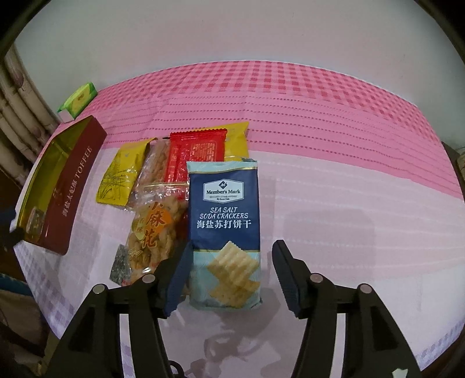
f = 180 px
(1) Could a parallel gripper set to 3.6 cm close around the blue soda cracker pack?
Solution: No.
